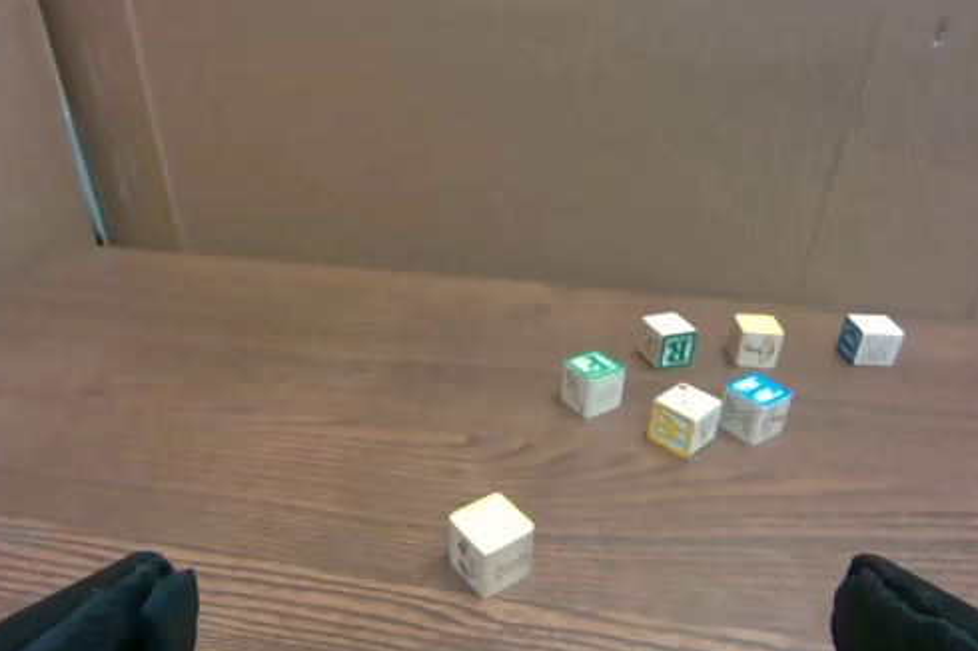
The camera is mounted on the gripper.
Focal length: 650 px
Operator: Quick check: width of the pale cube at (489,528)?
Robot: 4.4 cm
Operator: At what distance from the camera does the pale cube at (489,528) appear?
Robot: 29.7 cm
